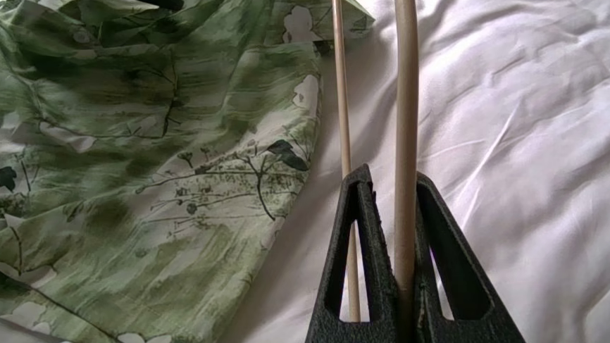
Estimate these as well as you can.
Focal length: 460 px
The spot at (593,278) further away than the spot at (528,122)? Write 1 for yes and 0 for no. 0
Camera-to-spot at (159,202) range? 34.0 cm.
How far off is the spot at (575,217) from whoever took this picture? 32.6 cm.
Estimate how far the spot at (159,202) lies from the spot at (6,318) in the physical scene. 11.6 cm.
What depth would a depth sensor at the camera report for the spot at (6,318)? 29.8 cm.
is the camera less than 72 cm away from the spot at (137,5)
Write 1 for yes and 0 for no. 1
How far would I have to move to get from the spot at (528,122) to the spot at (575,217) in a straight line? 10.0 cm.
